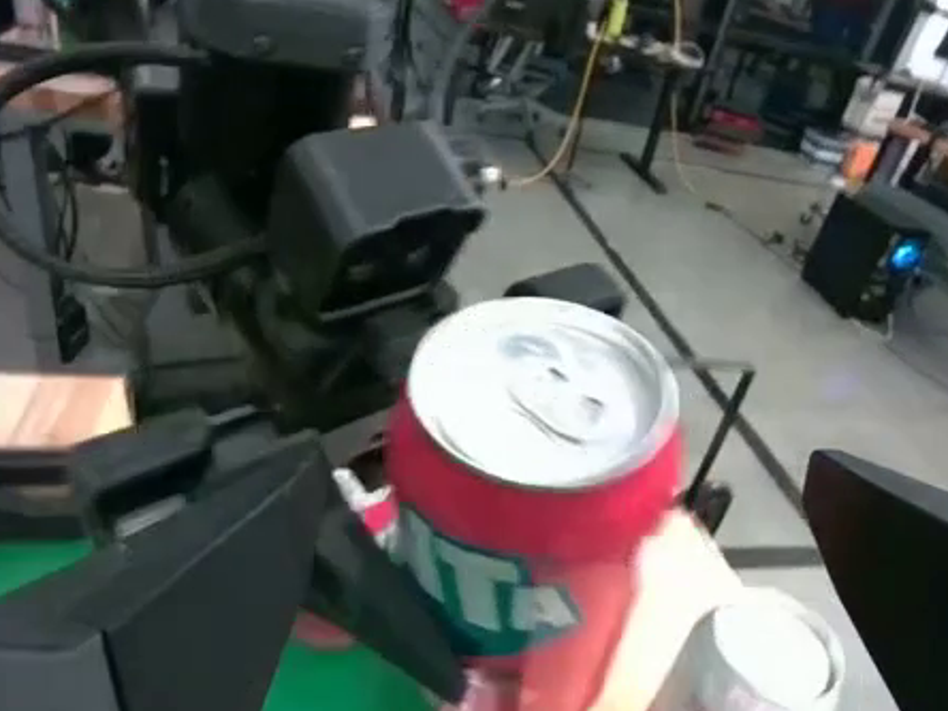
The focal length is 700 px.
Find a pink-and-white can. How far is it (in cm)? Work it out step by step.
Pixel: (744, 705)
Edges: (669, 673), (842, 673)
Apparent size = 842 - 669 = 173 px
True size ≈ 7.2 cm
Depth = focal length × true size / apparent size = 700 × 7.2 / 173 = 29.1 cm
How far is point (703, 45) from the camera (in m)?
4.42
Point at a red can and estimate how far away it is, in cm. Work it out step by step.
Pixel: (534, 419)
Edges: (386, 470), (633, 559)
Apparent size = √((633 - 386)² + (559 - 470)²) = 263 px
True size ≈ 5.5 cm
Depth = focal length × true size / apparent size = 700 × 5.5 / 263 = 14.6 cm
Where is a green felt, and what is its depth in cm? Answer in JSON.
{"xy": [344, 707], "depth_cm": 39.8}
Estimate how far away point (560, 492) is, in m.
0.13
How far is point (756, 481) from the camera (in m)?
2.01
